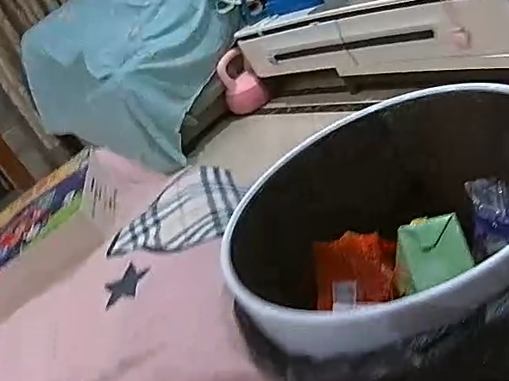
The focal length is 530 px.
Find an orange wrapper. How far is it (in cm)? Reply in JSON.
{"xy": [353, 269], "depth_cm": 33.8}
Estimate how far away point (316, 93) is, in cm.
191.1
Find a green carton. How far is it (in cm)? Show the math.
Location: (433, 247)
Opposite edges: (396, 264), (465, 238)
Span in pixels = √((465 - 396)² + (264 - 238)²) = 74 px
Real span ≈ 3.8 cm
Depth = focal length × real span / span in pixels = 530 × 3.8 / 74 = 27.2 cm
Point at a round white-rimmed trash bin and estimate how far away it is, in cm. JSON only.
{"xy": [405, 303], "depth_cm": 19.7}
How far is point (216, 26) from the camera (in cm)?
189.7
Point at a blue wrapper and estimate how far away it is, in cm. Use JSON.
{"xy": [504, 204], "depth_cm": 30.0}
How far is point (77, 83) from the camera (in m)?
2.022
